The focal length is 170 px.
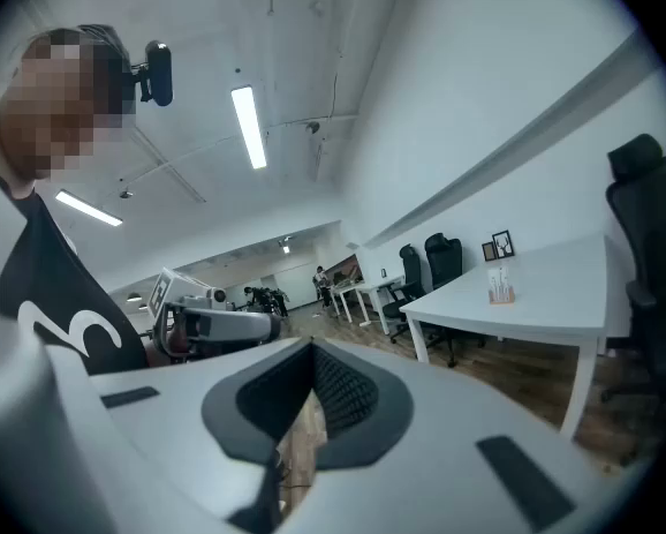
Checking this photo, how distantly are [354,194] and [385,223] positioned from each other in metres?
0.920

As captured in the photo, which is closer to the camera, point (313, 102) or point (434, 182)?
point (434, 182)

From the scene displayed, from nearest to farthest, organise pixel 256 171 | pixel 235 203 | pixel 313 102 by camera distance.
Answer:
pixel 313 102 → pixel 256 171 → pixel 235 203

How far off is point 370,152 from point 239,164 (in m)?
2.004

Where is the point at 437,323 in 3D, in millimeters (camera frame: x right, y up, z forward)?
(507, -278, 774)

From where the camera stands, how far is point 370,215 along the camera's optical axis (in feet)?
8.542

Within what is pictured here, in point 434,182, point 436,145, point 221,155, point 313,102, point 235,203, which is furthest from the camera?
point 235,203

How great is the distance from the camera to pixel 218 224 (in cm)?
279.4

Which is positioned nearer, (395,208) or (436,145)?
(436,145)

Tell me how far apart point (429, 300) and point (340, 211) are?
2.710 m

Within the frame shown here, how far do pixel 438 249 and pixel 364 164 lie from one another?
1.550 m

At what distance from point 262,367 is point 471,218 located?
1793mm

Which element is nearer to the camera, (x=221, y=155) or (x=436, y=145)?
(x=436, y=145)

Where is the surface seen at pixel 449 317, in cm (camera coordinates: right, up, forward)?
(50.7, -22.4, 67.8)

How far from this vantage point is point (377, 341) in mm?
2304

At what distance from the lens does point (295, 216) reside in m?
3.127

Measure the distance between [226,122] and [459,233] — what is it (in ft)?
9.317

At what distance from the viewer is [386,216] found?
7.355 feet

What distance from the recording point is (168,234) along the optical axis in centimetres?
254.6

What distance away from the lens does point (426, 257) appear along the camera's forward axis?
196.4 centimetres

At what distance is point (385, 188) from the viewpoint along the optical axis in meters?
2.043

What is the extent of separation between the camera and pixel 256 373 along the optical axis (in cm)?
6.8

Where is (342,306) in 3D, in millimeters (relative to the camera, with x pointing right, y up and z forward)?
(263, -1044, 4605)
